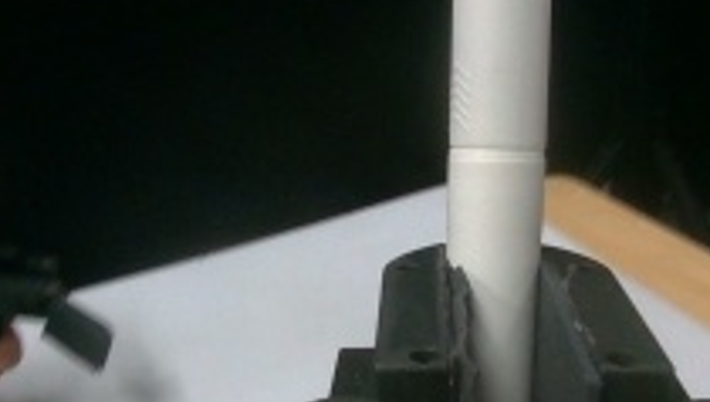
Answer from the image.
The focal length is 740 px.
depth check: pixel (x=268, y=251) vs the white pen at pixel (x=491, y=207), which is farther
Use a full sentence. Out of pixel (x=268, y=251) and the white pen at pixel (x=491, y=207), the one further from the camera is pixel (x=268, y=251).
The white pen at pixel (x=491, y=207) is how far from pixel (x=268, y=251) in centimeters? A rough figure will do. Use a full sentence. Taking depth into account, pixel (x=268, y=251) and the white pen at pixel (x=491, y=207) are 51 cm apart.
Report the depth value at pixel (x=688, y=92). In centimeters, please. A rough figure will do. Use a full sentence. The estimated depth of pixel (x=688, y=92) from the camera is 151 cm.
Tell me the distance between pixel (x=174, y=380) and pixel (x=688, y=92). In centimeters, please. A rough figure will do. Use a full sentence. Taking depth into account, pixel (x=174, y=380) and pixel (x=688, y=92) are 137 cm apart.
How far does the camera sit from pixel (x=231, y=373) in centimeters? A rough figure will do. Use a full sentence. The camera's distance to pixel (x=231, y=373) comes out to 45 cm.
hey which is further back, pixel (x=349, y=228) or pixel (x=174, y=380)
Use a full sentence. Between pixel (x=349, y=228) and pixel (x=174, y=380), the greater distance from the camera belongs to pixel (x=349, y=228).
